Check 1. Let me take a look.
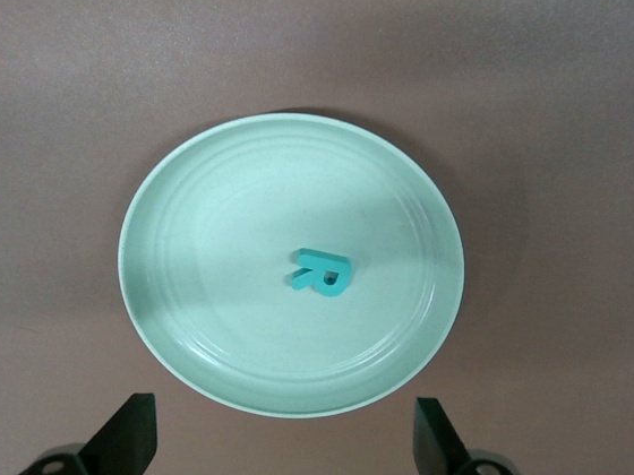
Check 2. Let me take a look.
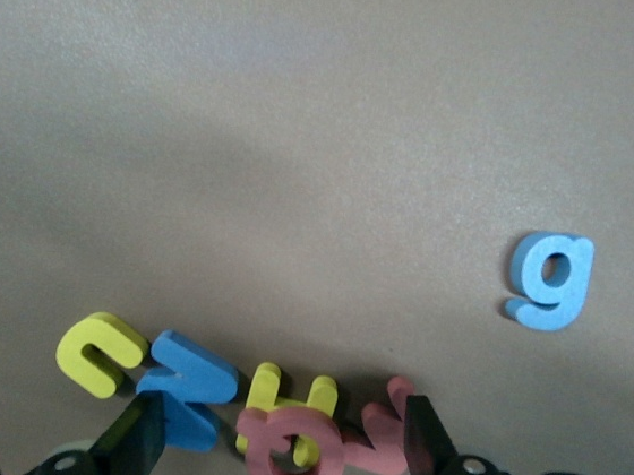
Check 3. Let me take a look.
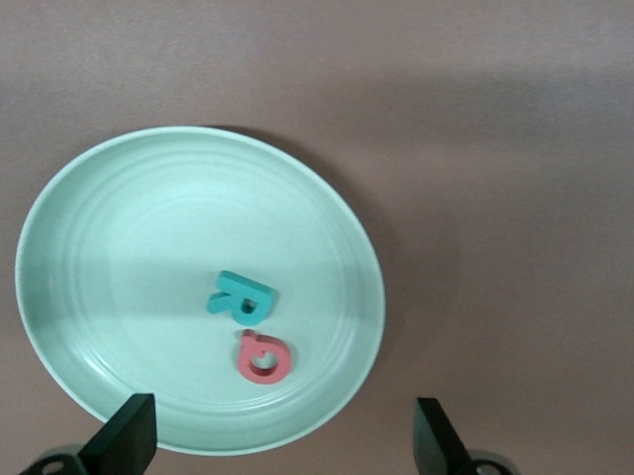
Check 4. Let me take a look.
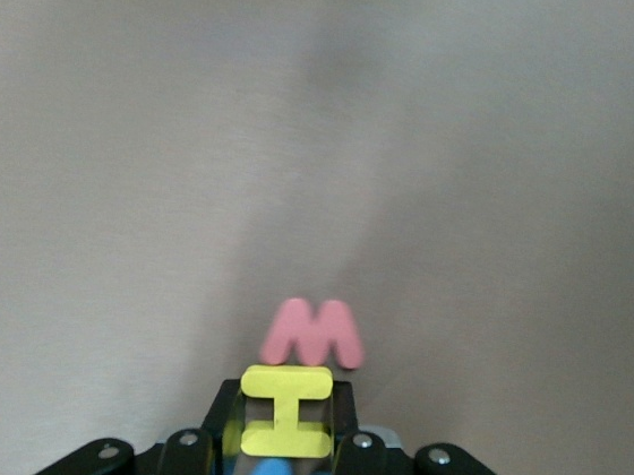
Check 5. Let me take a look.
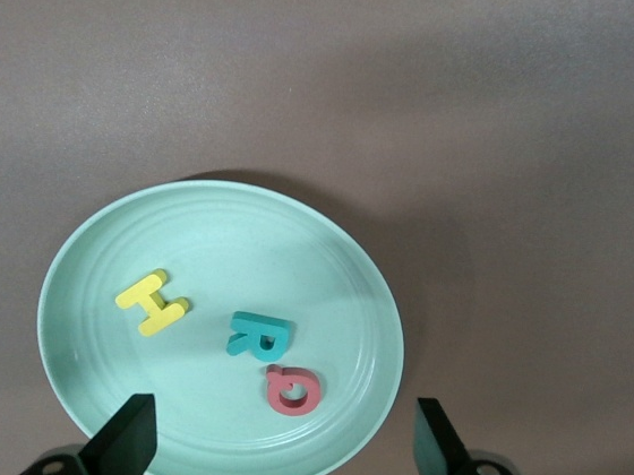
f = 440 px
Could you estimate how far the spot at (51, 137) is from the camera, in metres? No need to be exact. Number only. 0.23
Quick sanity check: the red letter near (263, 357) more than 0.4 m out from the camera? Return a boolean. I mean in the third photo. False
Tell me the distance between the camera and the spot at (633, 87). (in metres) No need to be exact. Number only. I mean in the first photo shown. 0.24
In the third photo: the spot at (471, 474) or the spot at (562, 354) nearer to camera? spot at (471, 474)
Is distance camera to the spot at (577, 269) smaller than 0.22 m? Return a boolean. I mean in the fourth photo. True
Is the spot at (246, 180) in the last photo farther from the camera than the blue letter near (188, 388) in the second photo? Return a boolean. True
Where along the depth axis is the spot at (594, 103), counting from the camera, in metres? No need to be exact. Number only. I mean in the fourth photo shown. 0.17
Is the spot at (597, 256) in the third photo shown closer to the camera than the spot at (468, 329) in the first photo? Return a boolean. True
